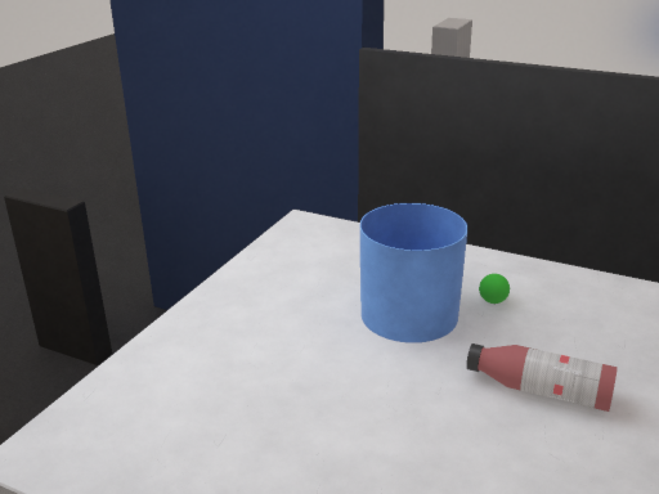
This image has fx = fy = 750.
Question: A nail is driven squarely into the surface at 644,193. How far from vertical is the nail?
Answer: 90°.

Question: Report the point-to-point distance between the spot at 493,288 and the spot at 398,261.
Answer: 17.1 cm.

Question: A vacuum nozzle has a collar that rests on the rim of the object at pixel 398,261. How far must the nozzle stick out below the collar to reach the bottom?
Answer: 12.1 cm.

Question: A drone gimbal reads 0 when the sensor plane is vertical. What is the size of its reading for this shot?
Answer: 28°.

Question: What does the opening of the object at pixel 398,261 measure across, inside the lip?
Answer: 12.6 cm.

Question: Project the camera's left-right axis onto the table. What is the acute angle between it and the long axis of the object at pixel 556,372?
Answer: 23°.

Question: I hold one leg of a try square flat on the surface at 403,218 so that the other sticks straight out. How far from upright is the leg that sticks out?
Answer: 90°.

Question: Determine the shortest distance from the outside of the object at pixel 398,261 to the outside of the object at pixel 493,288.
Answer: 3.5 cm.

